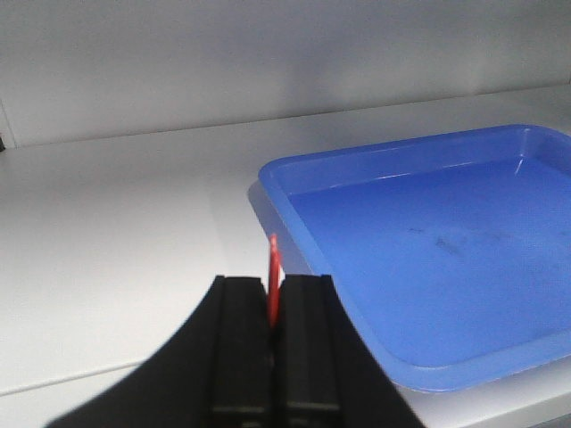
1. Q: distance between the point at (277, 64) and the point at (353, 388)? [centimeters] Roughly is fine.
53 centimeters.
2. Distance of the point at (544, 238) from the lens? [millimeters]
348 millimeters.
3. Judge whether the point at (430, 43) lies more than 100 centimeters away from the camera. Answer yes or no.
No.
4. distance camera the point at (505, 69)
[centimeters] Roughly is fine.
66 centimeters.
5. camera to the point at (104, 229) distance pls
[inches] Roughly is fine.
15 inches.
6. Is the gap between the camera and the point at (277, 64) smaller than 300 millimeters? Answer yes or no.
No.
